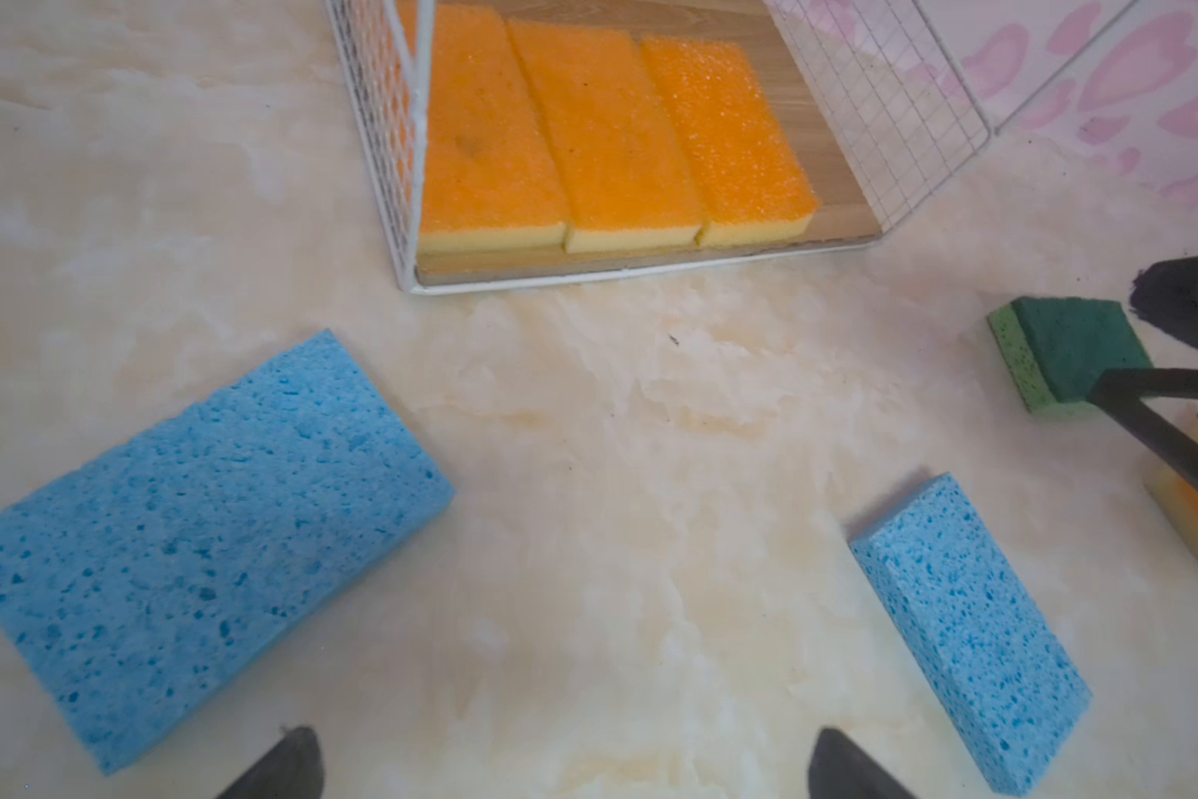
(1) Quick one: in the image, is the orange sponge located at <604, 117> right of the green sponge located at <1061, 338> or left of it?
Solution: Left
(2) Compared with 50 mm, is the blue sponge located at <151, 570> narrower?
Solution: No
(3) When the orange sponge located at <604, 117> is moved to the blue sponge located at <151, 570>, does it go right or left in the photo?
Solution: Left
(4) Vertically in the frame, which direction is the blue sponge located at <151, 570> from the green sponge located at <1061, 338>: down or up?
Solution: Down
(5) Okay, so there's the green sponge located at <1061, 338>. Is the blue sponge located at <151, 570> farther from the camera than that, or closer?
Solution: Closer
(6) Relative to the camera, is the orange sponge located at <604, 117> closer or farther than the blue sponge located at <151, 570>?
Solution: Farther
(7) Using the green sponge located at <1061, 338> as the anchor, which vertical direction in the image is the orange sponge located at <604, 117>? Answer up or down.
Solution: Up
